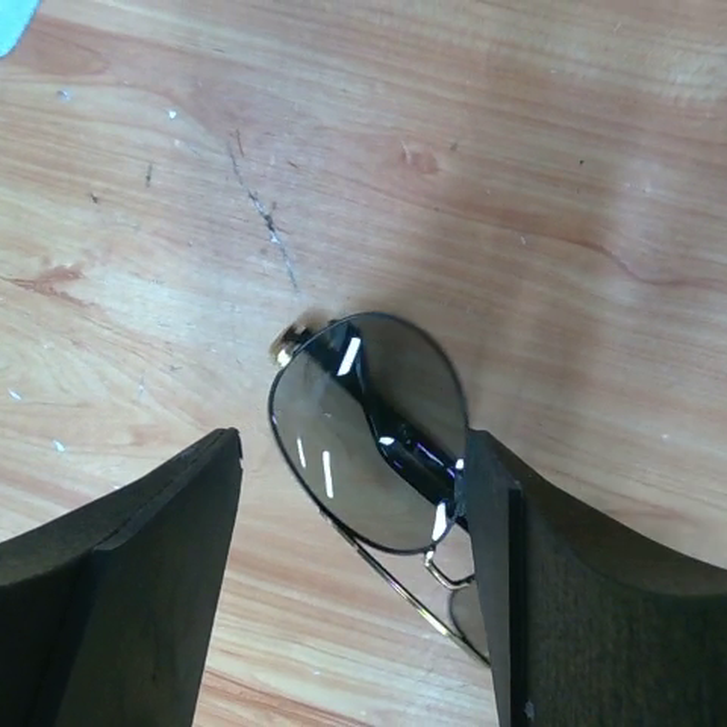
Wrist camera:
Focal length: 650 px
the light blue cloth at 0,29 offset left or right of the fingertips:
left by 8.9 cm
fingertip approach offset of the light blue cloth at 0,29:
8.7 cm
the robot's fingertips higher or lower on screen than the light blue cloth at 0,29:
lower
